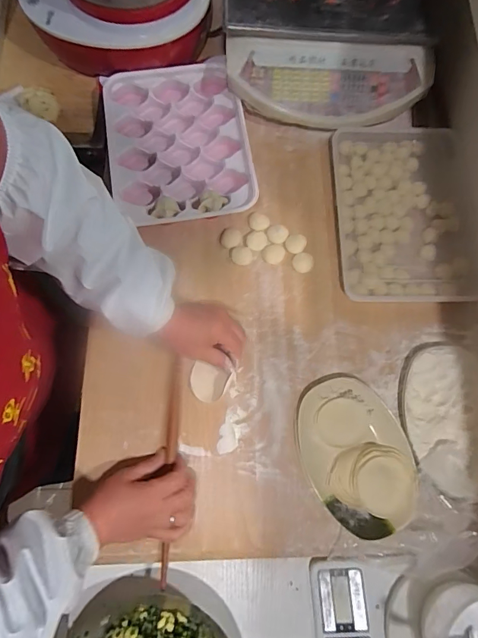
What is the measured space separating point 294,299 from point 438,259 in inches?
9.41

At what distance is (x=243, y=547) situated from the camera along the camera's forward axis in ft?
1.70

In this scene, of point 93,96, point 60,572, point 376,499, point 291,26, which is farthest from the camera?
point 93,96

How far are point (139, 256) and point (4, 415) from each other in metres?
0.21

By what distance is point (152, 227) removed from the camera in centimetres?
60.5

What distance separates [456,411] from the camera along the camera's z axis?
52.7cm

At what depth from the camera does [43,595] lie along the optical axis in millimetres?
384

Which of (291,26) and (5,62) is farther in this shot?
(5,62)

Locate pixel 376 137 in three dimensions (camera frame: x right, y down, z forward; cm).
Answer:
(22.7, -30.0, 62.3)

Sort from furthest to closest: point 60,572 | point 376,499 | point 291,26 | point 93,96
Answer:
point 93,96 > point 291,26 > point 376,499 > point 60,572

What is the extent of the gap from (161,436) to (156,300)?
19.9 cm

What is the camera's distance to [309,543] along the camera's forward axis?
20.55 inches

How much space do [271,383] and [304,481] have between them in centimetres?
13.3

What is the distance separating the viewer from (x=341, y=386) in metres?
0.55

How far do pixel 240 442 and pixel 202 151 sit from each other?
45.2cm

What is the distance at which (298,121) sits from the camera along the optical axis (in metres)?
0.61

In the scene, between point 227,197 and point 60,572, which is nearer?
point 60,572

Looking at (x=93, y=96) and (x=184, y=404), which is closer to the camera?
(x=184, y=404)

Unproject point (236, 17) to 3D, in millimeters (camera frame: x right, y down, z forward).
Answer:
(-4, -451, 561)

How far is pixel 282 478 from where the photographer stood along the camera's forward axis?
0.53 m

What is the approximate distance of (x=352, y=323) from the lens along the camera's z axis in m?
0.58

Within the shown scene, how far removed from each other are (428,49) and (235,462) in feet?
2.26

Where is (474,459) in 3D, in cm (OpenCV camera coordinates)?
(31.6, 18.7, 52.7)
